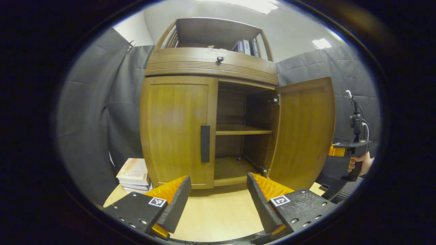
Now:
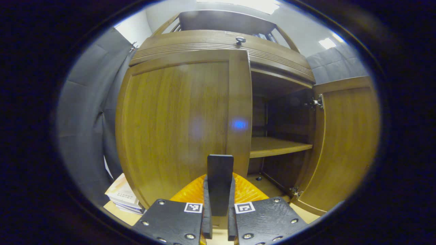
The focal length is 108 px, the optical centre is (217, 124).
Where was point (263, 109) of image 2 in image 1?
[242, 103]
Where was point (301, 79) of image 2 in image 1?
[265, 84]
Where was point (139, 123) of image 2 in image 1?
[157, 114]
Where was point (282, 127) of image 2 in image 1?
[254, 117]
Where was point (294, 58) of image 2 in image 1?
[263, 67]
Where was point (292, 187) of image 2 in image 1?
[262, 165]
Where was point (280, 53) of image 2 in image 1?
[251, 64]
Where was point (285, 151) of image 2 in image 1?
[247, 133]
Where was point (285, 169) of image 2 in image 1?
[257, 150]
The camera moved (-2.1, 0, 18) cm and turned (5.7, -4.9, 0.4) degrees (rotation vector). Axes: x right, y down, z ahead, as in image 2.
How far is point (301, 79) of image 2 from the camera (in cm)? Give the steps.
In image 1: (265, 84)
Lens distortion: too large to triangulate
Estimated depth ≈ 24.2 cm
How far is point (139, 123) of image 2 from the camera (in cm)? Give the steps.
In image 1: (157, 114)
Lens distortion: too large to triangulate
Estimated depth ≈ 18.6 cm
